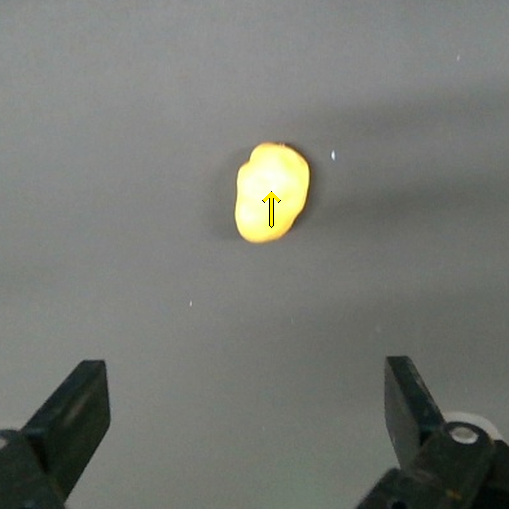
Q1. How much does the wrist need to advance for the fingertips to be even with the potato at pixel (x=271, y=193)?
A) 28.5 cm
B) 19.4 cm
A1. A) 28.5 cm

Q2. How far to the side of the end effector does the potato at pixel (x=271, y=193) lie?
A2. Right by 0.2 cm

